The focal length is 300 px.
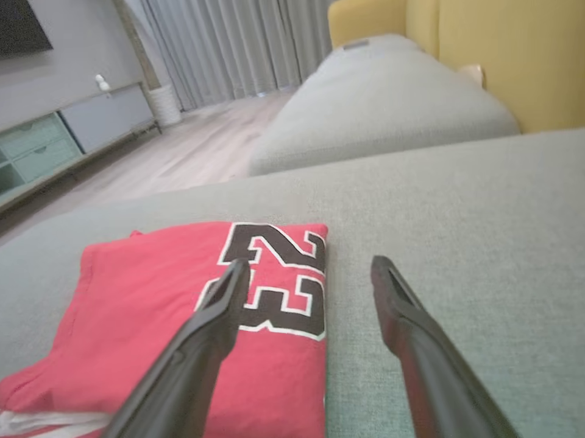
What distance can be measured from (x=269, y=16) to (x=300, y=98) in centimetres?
304.7

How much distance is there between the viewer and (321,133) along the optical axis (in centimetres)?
63.4

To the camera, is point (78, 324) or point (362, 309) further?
point (78, 324)

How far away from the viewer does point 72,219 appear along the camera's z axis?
19.68 inches

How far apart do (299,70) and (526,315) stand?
3.899 meters

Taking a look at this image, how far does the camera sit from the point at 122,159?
258.0cm

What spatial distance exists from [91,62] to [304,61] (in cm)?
212.8

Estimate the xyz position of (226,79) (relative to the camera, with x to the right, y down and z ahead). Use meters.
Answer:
(-0.802, -1.702, 3.827)

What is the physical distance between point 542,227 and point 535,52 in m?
0.492

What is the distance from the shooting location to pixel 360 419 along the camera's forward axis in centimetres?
13.6

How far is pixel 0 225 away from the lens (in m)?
1.887

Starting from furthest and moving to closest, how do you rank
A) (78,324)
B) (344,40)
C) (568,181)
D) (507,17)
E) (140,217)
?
1. (344,40)
2. (507,17)
3. (140,217)
4. (568,181)
5. (78,324)

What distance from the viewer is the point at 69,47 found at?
262.2cm

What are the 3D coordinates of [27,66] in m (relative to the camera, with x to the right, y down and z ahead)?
(-1.931, -1.112, 2.264)

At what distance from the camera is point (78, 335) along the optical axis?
0.684 ft

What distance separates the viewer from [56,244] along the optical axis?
41.5cm

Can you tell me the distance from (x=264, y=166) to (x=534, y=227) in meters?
0.513

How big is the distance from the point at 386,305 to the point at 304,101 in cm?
86.4

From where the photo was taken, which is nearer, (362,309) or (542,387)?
(542,387)

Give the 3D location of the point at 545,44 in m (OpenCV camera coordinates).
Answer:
(0.416, -0.290, 0.478)

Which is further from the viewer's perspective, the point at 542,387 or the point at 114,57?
the point at 114,57

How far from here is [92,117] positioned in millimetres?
2362

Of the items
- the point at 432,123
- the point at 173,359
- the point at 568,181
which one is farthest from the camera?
the point at 432,123
